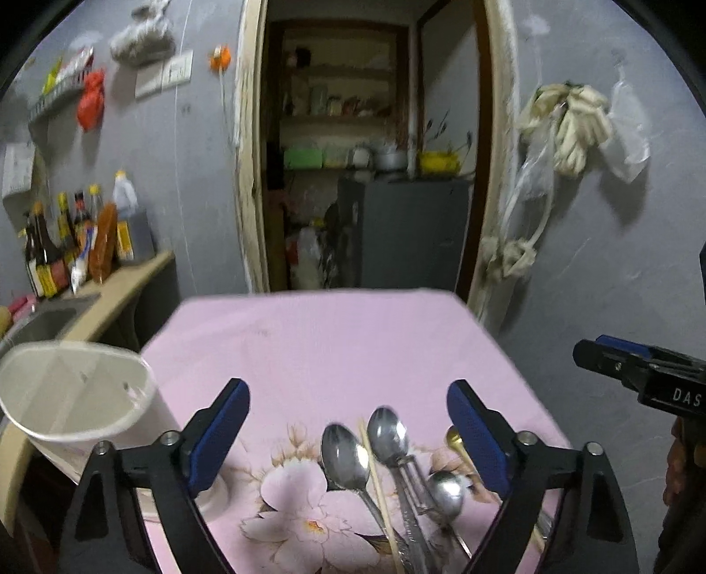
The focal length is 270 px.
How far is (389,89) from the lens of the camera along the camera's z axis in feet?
4.905

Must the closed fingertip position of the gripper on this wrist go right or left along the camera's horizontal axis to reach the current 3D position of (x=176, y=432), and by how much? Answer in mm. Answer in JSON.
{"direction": "left", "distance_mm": 56}

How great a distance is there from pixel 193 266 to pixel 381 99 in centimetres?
177.3

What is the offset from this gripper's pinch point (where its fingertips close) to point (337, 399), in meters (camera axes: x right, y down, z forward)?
(-0.011, 0.055, 0.124)

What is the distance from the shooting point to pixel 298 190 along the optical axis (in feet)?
5.724

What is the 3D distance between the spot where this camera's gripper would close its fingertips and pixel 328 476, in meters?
0.109

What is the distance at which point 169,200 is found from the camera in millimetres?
553

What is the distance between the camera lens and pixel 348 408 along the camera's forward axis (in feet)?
0.806

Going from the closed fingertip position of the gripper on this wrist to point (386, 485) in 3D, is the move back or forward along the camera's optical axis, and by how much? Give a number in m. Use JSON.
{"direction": "forward", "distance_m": 0.047}

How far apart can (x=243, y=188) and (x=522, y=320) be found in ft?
3.074

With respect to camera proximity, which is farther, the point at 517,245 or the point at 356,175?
the point at 356,175

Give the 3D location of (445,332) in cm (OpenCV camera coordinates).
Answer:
(13.1, 3.4, 35.5)

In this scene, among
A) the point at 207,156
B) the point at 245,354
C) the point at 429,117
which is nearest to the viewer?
the point at 245,354

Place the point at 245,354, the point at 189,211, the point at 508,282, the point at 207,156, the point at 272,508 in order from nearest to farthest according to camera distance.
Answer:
the point at 272,508, the point at 245,354, the point at 207,156, the point at 189,211, the point at 508,282

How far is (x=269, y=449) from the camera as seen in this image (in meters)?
0.201

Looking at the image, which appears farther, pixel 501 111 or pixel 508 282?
pixel 508 282

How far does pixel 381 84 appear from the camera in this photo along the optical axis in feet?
4.852

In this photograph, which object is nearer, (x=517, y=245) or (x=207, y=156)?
(x=207, y=156)

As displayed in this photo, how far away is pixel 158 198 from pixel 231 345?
1.794 ft

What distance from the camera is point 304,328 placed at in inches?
13.50

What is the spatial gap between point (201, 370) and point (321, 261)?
4.744 feet

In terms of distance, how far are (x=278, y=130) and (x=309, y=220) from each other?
68.4 cm

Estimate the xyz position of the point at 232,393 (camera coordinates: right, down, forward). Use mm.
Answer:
(-44, 32, 92)

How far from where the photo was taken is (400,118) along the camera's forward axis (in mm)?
1525

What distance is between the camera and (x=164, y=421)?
4.13 inches

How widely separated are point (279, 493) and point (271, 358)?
156mm

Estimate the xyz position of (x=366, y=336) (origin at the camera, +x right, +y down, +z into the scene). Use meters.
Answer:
(0.022, 0.036, 0.341)
